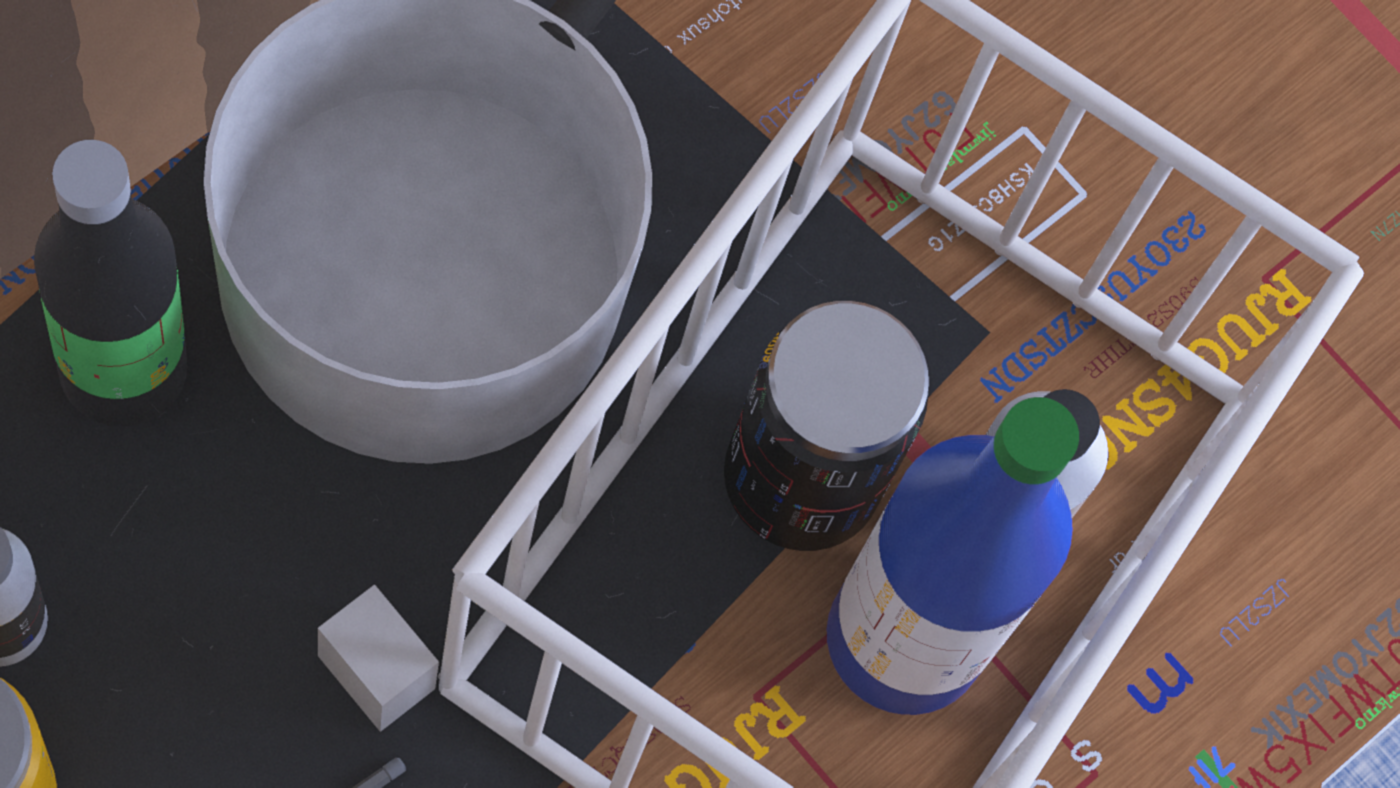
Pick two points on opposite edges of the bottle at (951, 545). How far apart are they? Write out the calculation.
True span ≈ 7.4 cm
Edge pixels: (885, 508), (1040, 596)
Span in pixels = √((1040 - 885)² + (596 - 508)²) = 178 px
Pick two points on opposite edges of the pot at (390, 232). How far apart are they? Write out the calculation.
True span ≈ 20.2 cm
Edge pixels: (210, 232), (645, 232)
Span in pixels = 645 - 210 = 435 px
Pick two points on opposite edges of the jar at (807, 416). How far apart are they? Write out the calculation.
True span ≈ 7.3 cm
Edge pixels: (750, 388), (900, 463)
Span in pixels = √((900 - 750)² + (463 - 388)²) = 168 px
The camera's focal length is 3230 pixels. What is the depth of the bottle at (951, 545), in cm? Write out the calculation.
Distance = focal length · true span / span in pixels = 3230 · 7.4 / 178 = 134.3 cm
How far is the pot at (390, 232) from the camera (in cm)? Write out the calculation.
Distance = focal length · true span / span in pixels = 3230 · 20.2 / 435 = 150.0 cm
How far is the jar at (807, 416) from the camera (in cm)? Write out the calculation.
Distance = focal length · true span / span in pixels = 3230 · 7.3 / 168 = 140.4 cm
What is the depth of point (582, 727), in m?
1.487
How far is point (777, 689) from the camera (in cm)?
150.4
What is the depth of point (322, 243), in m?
1.547
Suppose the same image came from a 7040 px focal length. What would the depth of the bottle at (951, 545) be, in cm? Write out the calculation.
Distance = focal length · true span / span in pixels = 7040 · 7.4 / 178 = 292.7 cm
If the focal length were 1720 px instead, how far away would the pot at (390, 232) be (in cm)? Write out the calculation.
Distance = focal length · true span / span in pixels = 1720 · 20.2 / 435 = 79.9 cm
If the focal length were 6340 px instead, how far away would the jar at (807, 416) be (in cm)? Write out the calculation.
Distance = focal length · true span / span in pixels = 6340 · 7.3 / 168 = 275.5 cm
